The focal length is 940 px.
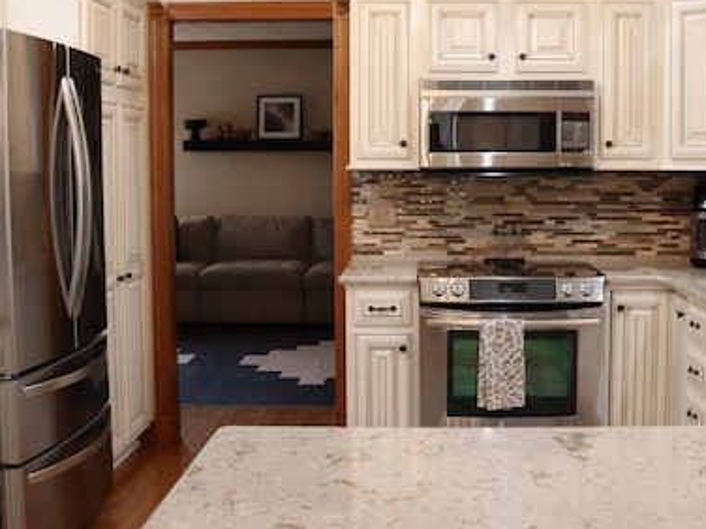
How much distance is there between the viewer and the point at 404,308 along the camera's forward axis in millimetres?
3916

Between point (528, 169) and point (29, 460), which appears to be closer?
point (29, 460)

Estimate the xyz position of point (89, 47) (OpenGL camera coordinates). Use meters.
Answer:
(-1.01, 0.83, -3.64)

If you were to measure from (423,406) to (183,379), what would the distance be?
2379 mm

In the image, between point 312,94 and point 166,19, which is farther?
point 312,94

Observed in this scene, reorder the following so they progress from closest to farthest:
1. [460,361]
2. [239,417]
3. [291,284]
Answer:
[460,361]
[239,417]
[291,284]

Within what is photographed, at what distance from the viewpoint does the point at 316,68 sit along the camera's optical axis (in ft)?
26.5

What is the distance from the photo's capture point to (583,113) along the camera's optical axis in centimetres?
396

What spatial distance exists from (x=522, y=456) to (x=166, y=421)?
3405 mm

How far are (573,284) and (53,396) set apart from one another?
78.8 inches

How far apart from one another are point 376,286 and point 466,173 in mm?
655

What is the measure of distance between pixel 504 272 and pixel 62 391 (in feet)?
5.87

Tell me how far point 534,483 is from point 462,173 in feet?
9.43

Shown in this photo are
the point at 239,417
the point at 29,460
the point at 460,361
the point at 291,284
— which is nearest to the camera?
the point at 29,460

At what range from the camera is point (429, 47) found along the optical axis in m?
4.06

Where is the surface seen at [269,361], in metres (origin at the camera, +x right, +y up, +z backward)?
(-0.55, -0.64, -6.29)

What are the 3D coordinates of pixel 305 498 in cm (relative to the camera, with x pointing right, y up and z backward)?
(-6, -32, -129)

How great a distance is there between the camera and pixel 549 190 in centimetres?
442

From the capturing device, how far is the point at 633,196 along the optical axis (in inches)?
173

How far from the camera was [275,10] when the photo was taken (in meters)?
4.39

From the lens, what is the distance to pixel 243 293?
7432 millimetres

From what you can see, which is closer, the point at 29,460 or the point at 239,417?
the point at 29,460

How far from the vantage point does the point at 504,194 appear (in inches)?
174
